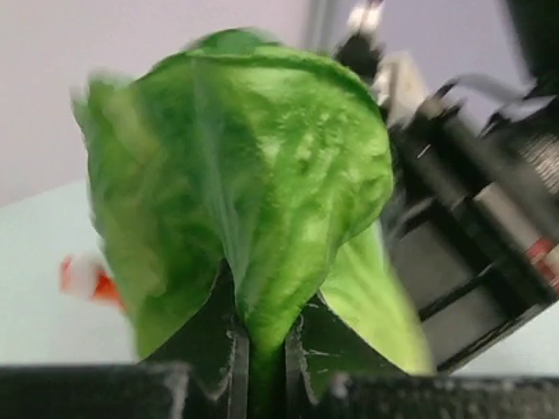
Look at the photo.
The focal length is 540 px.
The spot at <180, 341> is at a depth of 9.0 centimeters.
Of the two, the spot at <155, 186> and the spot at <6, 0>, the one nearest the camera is the spot at <155, 186>.
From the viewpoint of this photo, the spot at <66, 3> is 54.6 centimeters away.
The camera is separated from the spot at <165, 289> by 13.5 centimeters.
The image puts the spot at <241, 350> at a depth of 8.5 centimeters.
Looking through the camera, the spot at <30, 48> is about 54.5 centimeters away.
